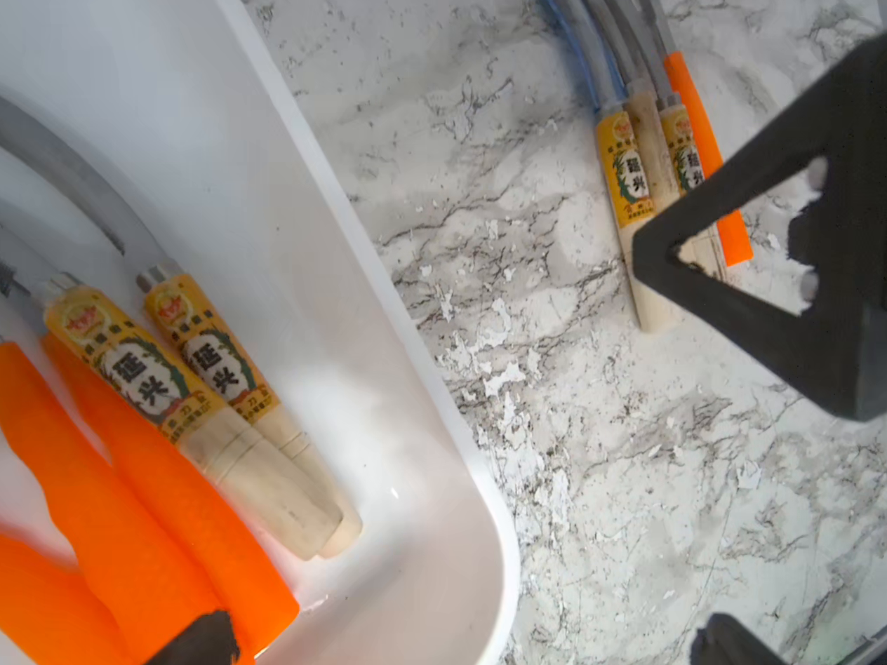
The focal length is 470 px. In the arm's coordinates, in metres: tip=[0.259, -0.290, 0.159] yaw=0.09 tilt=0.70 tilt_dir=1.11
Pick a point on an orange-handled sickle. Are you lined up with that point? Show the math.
Orange-handled sickle: at (175, 491)
Spot straight below the gripper: (344, 524)
Gap right in the picture ≈ -0.064 m
Gap up in the picture ≈ 0.014 m
Picture right, in the arm's axes = (cos(yaw), sin(yaw)) = (cos(0.09), sin(0.09)) = (0.996, 0.090)
Picture up, in the arm's axes = (-sin(yaw), cos(yaw)) = (-0.090, 0.996)
Move = gap right × picture right + gap up × picture up = -0.064 × (0.996, 0.090) + 0.014 × (-0.090, 0.996) = (-0.065, 0.008) m
Target = tip + move = (0.259, -0.290) + (-0.065, 0.008) = (0.194, -0.282) m
Distance to move = √((-0.065)² + 0.008²) = 0.065 m
Lined up (within 0.02 m)? 0.065 ≥ 0.02, so no
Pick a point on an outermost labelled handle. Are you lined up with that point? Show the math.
Outermost labelled handle: at (35, 599)
Spot straight below the gripper: (344, 524)
Gap right in the picture ≈ -0.105 m
Gap up in the picture ≈ -0.018 m
Picture right, in the arm's axes = (cos(yaw), sin(yaw)) = (cos(0.09), sin(0.09)) = (0.996, 0.090)
Picture up, in the arm's axes = (-sin(yaw), cos(yaw)) = (-0.090, 0.996)
Move = gap right × picture right + gap up × picture up = -0.105 × (0.996, 0.090) + (-0.018) × (-0.090, 0.996) = (-0.103, -0.027) m
Target = tip + move = (0.259, -0.290) + (-0.103, -0.027) = (0.156, -0.317) m
Distance to move = √((-0.103)² + (-0.027)²) = 0.106 m
Lined up (within 0.02 m)? 0.106 ≥ 0.02, so no
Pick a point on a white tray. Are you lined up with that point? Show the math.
White tray: at (105, 29)
Spot straight below the gripper: (344, 524)
Gap right in the picture ≈ -0.104 m
Gap up in the picture ≈ 0.198 m
Picture right, in the arm's axes = (cos(yaw), sin(yaw)) = (cos(0.09), sin(0.09)) = (0.996, 0.090)
Picture up, in the arm's axes = (-sin(yaw), cos(yaw)) = (-0.090, 0.996)
Move = gap right × picture right + gap up × picture up = -0.104 × (0.996, 0.090) + 0.198 × (-0.090, 0.996) = (-0.121, 0.188) m
Target = tip + move = (0.259, -0.290) + (-0.121, 0.188) = (0.138, -0.102) m
Distance to move = √((-0.121)² + 0.188²) = 0.224 m
Lined up (within 0.02 m)? 0.224 ≥ 0.02, so no
